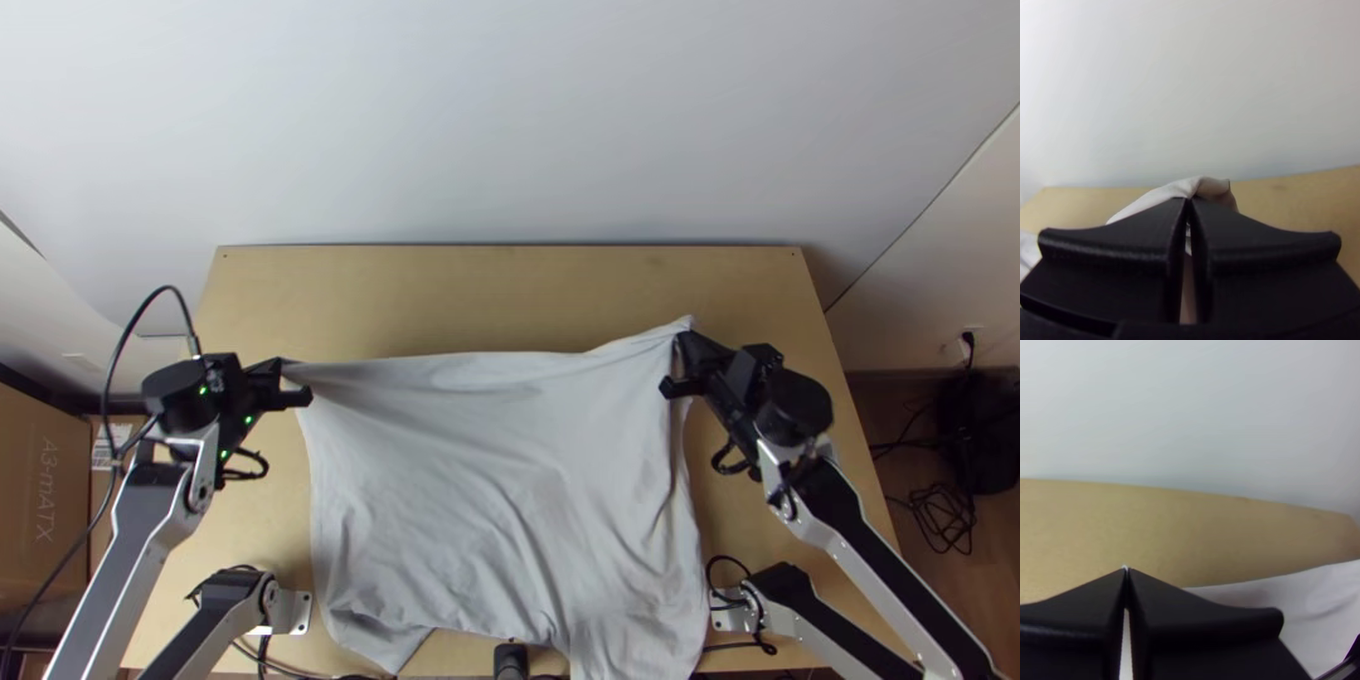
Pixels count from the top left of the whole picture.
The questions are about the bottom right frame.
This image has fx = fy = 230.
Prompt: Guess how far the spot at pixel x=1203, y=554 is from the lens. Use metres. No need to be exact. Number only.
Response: 0.39

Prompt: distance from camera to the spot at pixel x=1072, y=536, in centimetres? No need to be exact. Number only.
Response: 33

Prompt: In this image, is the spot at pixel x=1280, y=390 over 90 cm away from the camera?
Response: no

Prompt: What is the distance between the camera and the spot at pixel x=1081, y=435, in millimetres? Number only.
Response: 398

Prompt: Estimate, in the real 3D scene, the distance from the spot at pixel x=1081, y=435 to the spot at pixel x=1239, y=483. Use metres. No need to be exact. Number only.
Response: 0.40

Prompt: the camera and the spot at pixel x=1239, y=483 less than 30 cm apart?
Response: no

